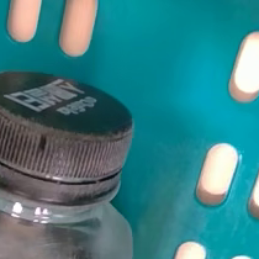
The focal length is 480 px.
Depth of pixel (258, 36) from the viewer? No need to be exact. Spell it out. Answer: Fourteen centimetres
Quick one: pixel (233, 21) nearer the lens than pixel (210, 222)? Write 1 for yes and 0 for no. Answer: 1
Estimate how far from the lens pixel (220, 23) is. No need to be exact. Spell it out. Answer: Fourteen centimetres
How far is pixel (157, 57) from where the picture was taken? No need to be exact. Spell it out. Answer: Fifteen centimetres
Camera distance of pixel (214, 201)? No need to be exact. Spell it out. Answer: Sixteen centimetres
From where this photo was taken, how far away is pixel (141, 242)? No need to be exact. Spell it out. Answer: Seventeen centimetres
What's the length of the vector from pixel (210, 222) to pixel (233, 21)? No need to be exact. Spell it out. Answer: Seven centimetres
